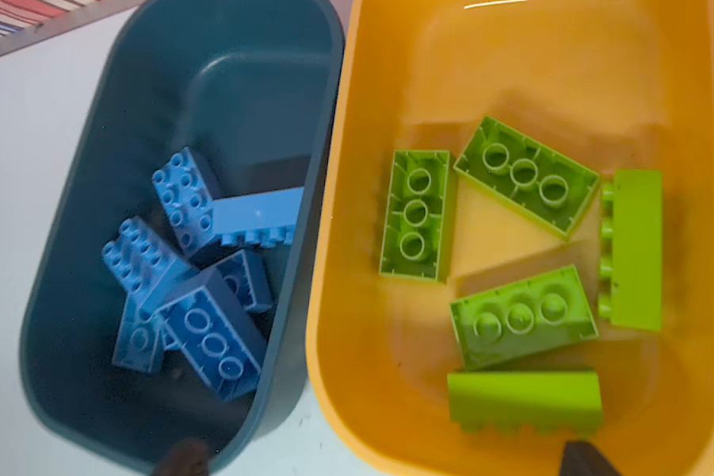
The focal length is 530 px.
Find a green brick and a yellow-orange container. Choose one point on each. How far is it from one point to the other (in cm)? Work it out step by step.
Green brick: at (509, 164), depth ≈ 26.9 cm
Yellow-orange container: at (540, 9), depth ≈ 30.3 cm
Difference across the image ≈ 8.7 cm
Depth difference = 30.3 − 26.9 = 3.4 cm
Distance = √(difference across the image² + depth difference²) = √(8.7² + 3.4²) = 9.3 cm
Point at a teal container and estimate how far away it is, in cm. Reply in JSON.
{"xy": [223, 68], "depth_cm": 37.8}
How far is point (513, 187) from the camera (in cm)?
26.8
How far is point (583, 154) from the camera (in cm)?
27.6
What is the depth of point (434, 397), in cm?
26.9
